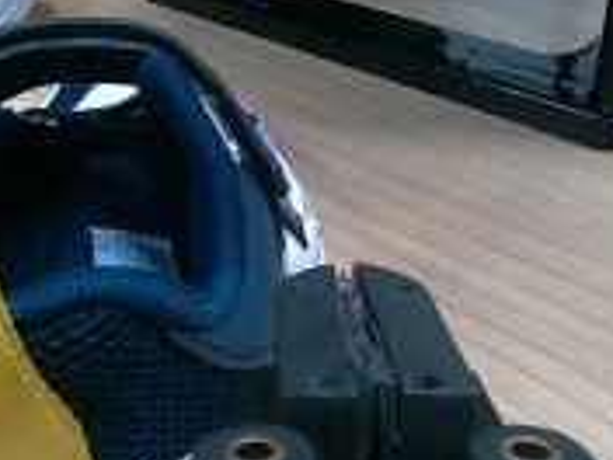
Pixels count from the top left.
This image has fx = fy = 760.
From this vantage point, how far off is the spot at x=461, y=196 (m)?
0.255m
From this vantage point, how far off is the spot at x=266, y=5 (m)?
0.358m
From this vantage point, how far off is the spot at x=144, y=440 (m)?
0.115m
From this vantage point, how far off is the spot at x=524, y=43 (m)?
0.326m
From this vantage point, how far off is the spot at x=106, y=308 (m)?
0.117m
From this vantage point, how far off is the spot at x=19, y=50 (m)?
0.155m
